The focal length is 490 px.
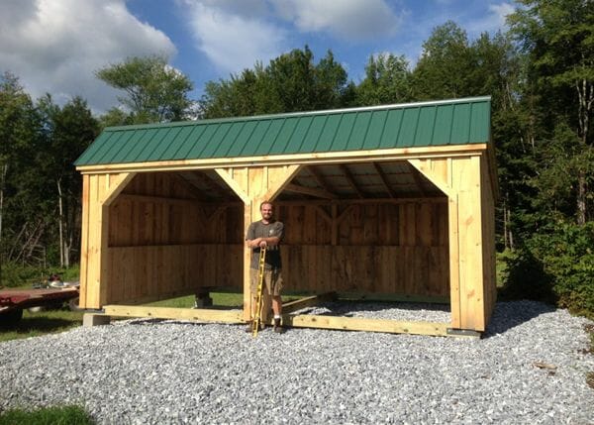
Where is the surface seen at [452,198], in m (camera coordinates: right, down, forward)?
(2.07, -0.18, 6.55)

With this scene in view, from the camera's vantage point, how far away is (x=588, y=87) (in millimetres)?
23094

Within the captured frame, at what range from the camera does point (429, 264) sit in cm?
1096

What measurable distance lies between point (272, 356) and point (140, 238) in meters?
5.06

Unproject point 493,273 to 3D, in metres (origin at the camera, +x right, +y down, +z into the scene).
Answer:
(3.98, 1.24, 10.01)

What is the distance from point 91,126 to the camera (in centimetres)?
2495

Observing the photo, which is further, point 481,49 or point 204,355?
point 481,49

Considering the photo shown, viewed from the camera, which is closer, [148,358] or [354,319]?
[148,358]

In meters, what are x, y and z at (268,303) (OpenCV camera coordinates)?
(-0.43, 1.40, 7.60)

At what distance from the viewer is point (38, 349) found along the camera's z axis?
647 cm

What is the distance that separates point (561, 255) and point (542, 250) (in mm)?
580

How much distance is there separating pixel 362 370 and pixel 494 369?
1404 millimetres

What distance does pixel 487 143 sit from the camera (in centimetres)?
645

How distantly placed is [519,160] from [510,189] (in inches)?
68.2

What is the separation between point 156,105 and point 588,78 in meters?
28.7

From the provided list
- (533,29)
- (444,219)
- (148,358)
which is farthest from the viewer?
(533,29)

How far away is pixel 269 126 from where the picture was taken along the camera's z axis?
8172 millimetres

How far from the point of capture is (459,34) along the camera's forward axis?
3381cm

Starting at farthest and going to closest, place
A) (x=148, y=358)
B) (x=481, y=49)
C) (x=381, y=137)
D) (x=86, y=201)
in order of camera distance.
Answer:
(x=481, y=49), (x=86, y=201), (x=381, y=137), (x=148, y=358)

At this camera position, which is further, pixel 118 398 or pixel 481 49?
pixel 481 49

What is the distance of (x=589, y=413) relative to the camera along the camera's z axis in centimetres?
406

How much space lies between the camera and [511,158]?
79.0 ft

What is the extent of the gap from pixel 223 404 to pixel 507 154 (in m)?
23.1
